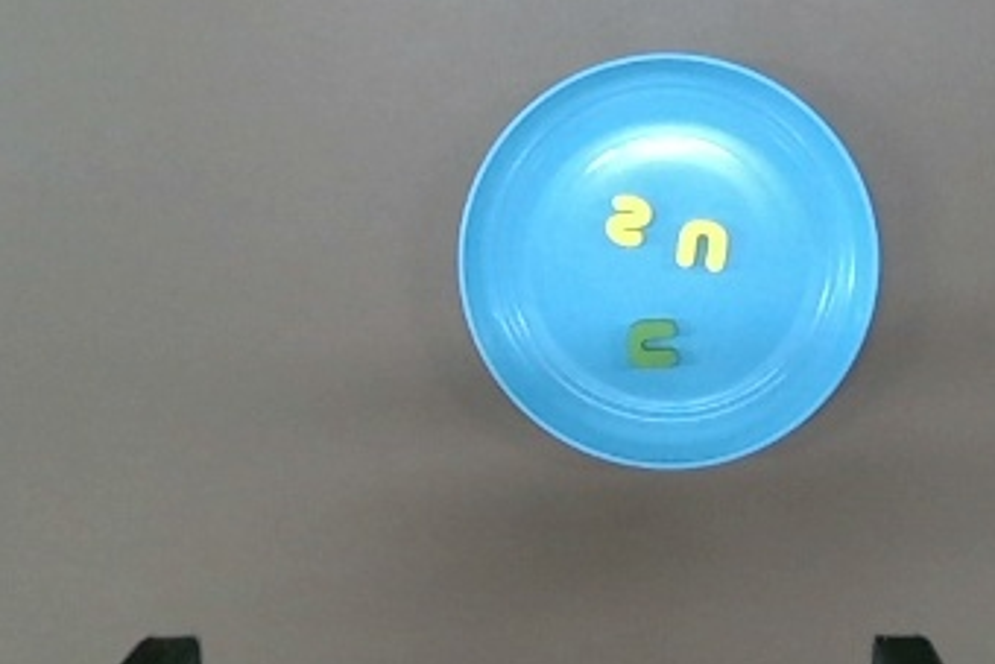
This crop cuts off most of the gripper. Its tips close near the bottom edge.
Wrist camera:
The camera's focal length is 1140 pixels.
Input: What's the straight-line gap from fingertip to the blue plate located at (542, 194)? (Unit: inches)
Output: 15.6 in
